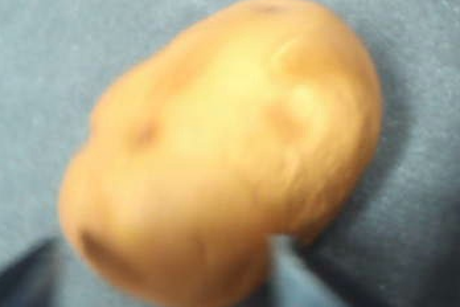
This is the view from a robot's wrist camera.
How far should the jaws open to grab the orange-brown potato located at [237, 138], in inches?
3.2
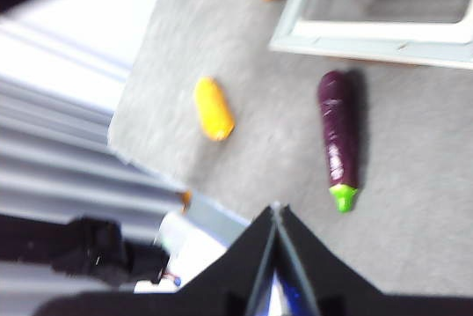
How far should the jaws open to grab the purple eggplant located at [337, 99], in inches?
1.5
